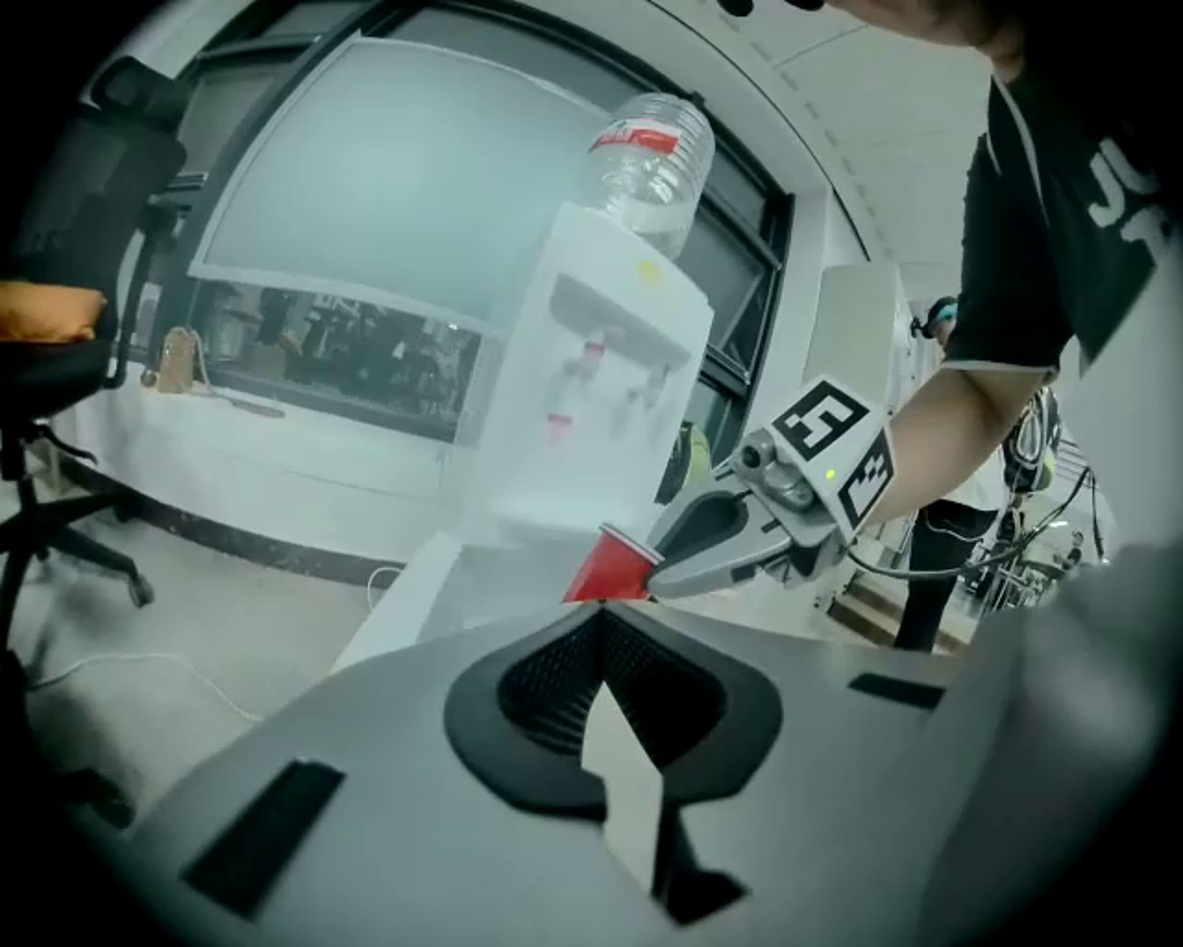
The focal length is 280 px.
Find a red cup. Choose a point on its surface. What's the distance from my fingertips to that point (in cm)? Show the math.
Where the fingertips would meet: at (613, 595), depth: about 11.0 cm
Red cup: at (618, 570), depth: about 19.9 cm
Ahead = object depth - fingertip depth = 19.9 - 11.0 = 8.9 cm
Right of the fingertips: about 1.0 cm
Down from the fingertips: about 2.3 cm
Total distance = sqrt(ahead^2 + right^2 + down^2) = sqrt(8.9^2 + 1.0^2 + 2.3^2) = 9.2 cm
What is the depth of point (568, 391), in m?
0.353
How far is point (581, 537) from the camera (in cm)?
38.0
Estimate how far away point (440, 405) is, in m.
0.872
